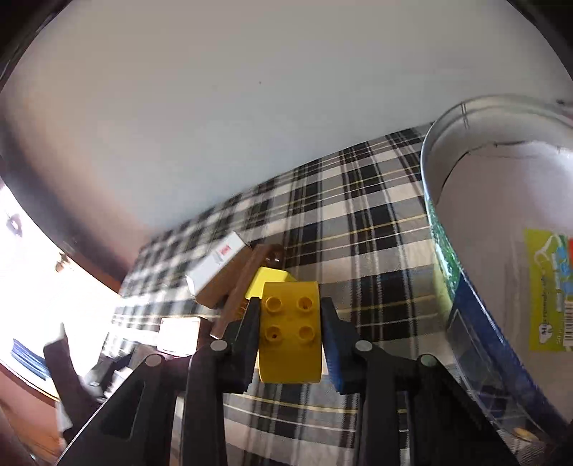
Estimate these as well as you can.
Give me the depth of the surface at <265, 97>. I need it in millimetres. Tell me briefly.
It's 244 mm away.
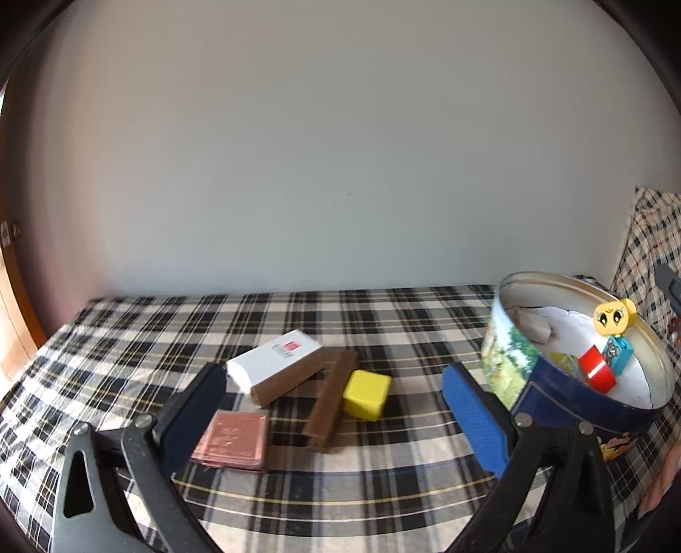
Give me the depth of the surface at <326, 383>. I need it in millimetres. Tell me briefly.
It's 187 mm away.
